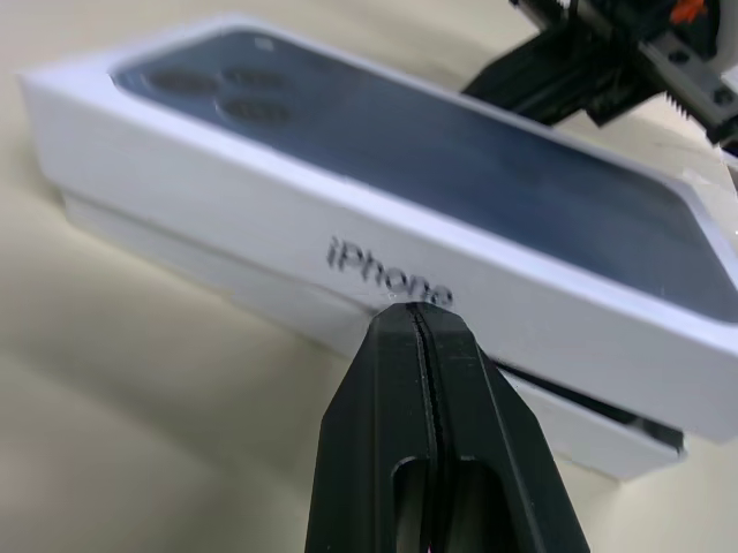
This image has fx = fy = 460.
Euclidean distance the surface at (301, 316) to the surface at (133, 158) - 5 centimeters.
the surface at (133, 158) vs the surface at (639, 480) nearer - The surface at (133, 158).
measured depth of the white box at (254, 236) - 10 centimeters.
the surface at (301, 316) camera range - 11 centimeters.
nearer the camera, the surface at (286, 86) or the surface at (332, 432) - The surface at (332, 432).
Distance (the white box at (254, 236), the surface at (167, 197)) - 2 centimeters.
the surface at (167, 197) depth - 10 centimeters.
